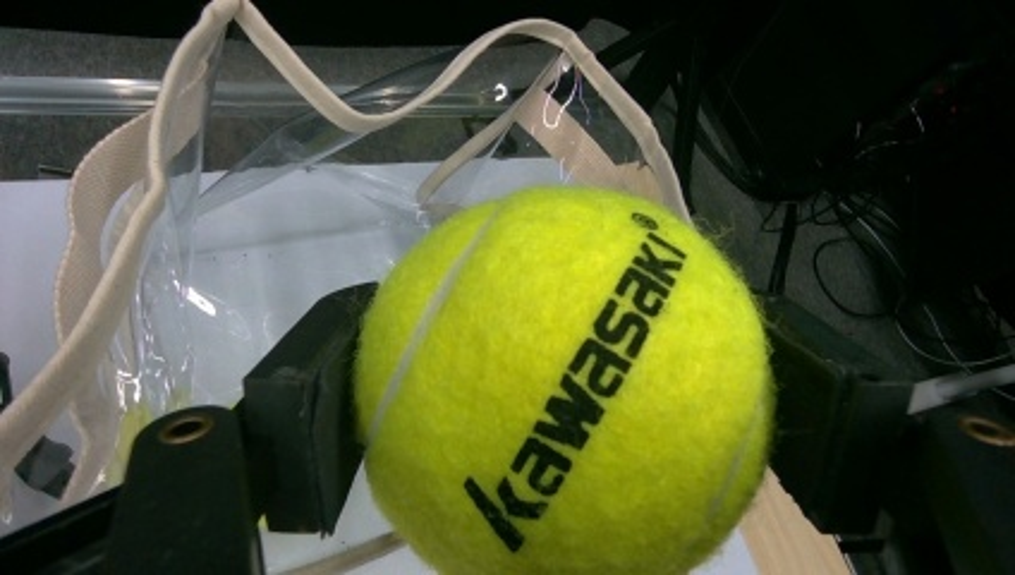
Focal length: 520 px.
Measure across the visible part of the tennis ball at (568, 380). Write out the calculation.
Actual span: about 5.8 cm
Endpoints: (355, 380), (769, 380)
Span in pixels = 769 - 355 = 414 px
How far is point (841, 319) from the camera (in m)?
1.411
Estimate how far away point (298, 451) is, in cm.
6.8
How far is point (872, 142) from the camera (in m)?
1.549
